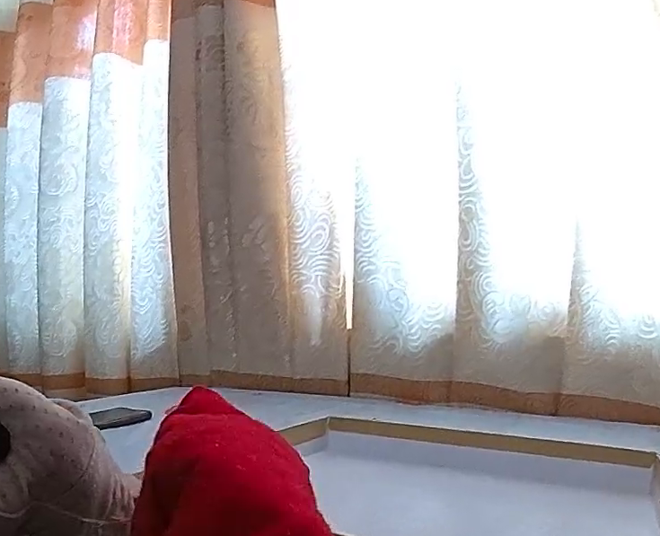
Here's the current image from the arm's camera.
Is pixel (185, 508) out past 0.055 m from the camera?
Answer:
yep
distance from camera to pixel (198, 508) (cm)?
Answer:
around 10 cm
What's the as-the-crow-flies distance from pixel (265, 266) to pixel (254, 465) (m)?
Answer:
around 0.73 m
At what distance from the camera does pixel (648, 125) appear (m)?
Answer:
around 0.60 m
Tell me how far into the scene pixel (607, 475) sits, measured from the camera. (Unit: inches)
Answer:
around 14 in
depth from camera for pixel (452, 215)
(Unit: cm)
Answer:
around 71 cm
